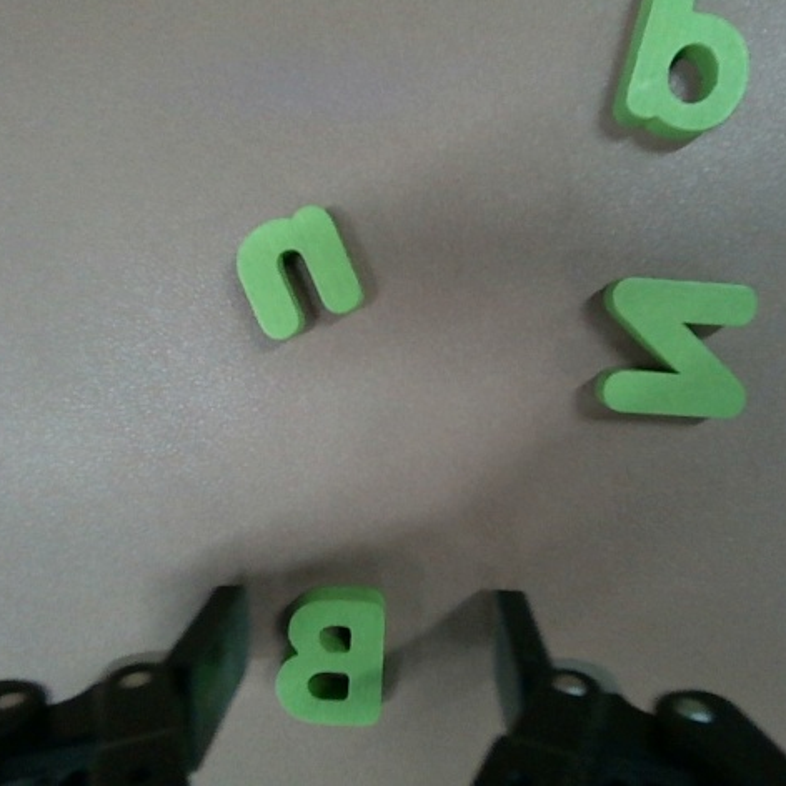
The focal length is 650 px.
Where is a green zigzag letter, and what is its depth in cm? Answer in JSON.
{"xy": [655, 310], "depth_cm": 14.0}
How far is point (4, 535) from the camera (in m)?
0.152
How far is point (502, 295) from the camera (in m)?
0.147
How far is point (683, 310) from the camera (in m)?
0.140
